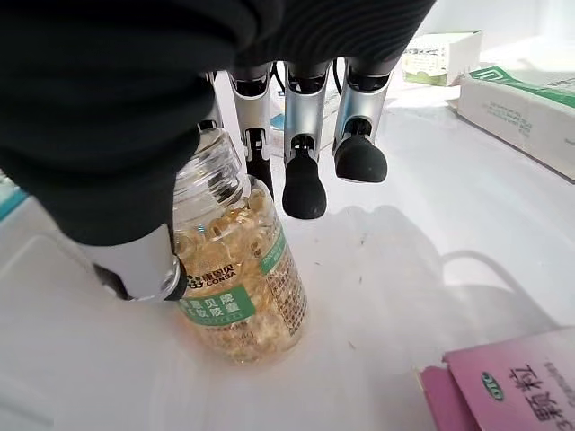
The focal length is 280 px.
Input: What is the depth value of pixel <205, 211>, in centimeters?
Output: 8.7 centimeters
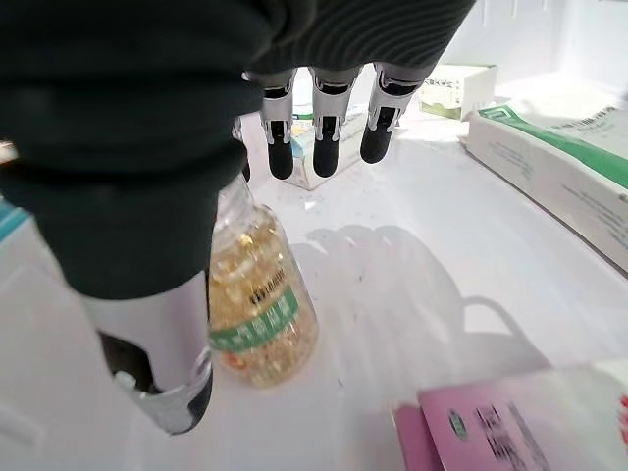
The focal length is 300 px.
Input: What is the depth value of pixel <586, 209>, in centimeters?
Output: 16.2 centimeters
